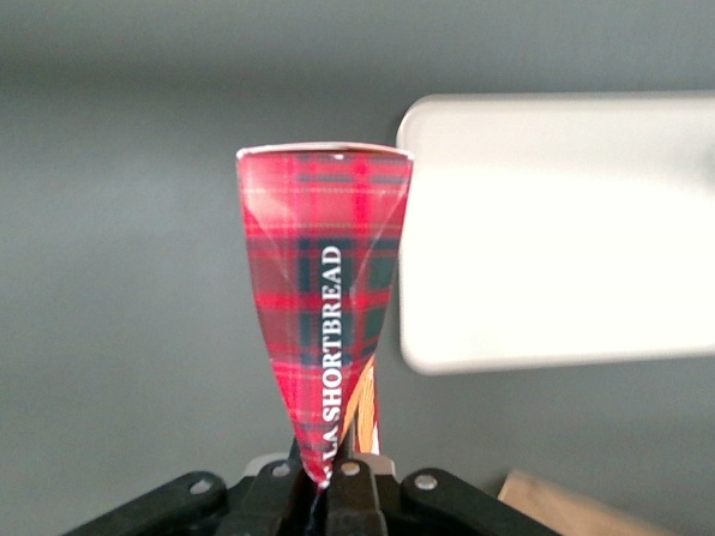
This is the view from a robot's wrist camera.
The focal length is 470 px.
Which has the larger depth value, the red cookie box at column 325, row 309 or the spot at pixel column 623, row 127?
the spot at pixel column 623, row 127

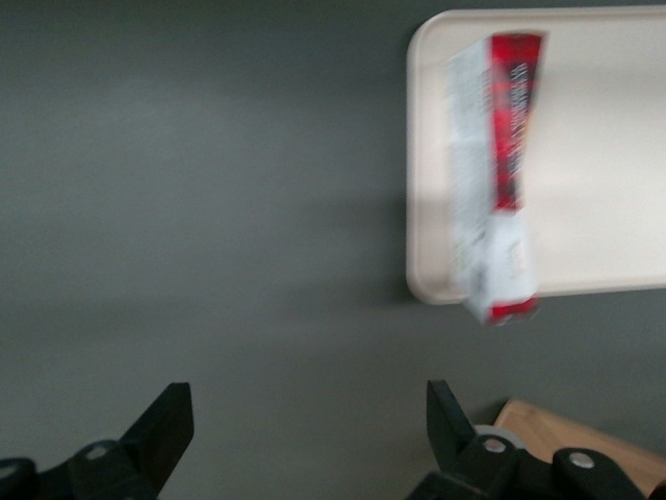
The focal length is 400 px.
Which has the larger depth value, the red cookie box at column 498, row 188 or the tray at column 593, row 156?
the tray

